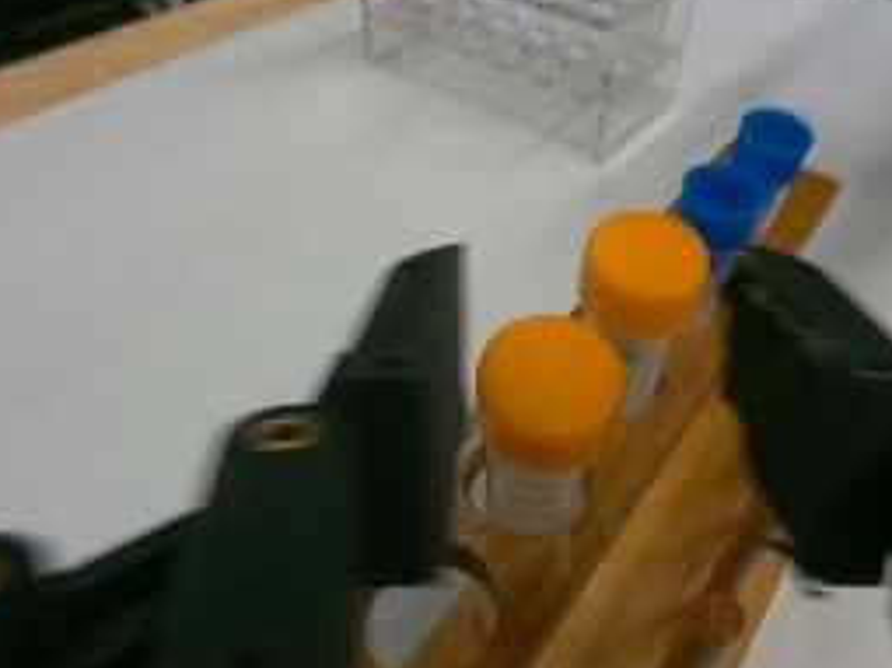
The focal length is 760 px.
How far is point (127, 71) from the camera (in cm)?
44.7
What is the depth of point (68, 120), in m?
0.37
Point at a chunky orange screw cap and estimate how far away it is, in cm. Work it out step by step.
Position in the image: (550, 379)
Opposite edges: (549, 316), (549, 470)
Apparent size = 470 - 316 = 154 px
Actual size ~ 2.2 cm
Depth = focal length * actual size / apparent size = 760 * 2.2 / 154 = 10.9 cm
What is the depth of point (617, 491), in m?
0.14
